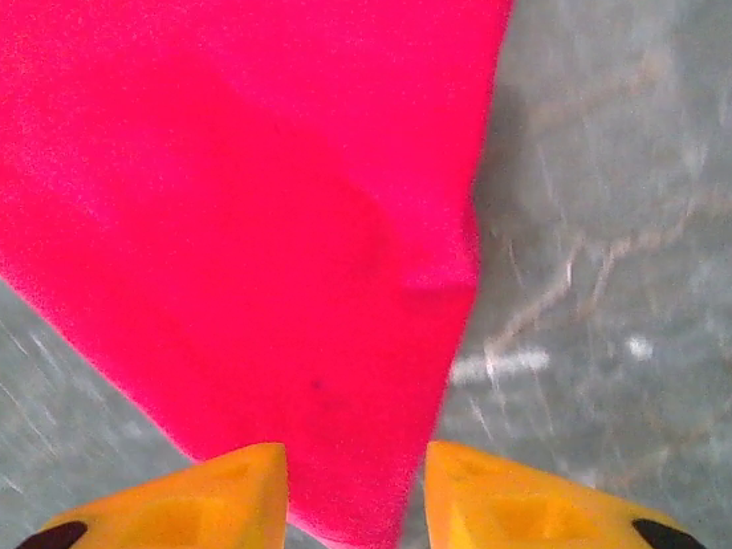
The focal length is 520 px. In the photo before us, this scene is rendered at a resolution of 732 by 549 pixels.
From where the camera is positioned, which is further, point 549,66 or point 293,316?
point 293,316

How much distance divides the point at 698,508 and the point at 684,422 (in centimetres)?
2.8

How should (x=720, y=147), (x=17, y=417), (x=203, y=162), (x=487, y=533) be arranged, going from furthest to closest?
(x=17, y=417) > (x=203, y=162) > (x=720, y=147) > (x=487, y=533)

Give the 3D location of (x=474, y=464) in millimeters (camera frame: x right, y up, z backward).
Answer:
(17, -29, -80)

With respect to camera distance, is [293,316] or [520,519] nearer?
[520,519]

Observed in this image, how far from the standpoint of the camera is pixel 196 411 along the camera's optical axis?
0.17 metres

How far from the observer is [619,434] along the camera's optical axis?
0.481ft

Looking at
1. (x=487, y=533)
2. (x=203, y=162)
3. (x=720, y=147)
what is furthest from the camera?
(x=203, y=162)

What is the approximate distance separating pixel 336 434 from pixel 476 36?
0.12 meters

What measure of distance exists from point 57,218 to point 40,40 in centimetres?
5.2

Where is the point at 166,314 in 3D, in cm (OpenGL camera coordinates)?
(-6.5, -1.3, -16.6)

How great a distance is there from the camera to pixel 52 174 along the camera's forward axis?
15.5cm

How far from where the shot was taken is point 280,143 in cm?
14.2

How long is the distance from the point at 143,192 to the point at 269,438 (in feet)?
0.28

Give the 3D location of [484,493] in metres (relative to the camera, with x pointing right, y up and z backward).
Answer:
(0.016, -0.030, -0.071)

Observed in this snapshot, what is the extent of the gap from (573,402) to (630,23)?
98mm

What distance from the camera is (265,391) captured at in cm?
16.5

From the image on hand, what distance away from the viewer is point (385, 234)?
145 mm

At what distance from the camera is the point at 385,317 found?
0.15 m

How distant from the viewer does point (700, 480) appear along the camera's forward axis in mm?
146

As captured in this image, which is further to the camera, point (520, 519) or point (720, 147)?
point (720, 147)

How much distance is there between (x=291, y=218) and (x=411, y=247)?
35 mm

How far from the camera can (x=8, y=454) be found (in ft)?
0.63
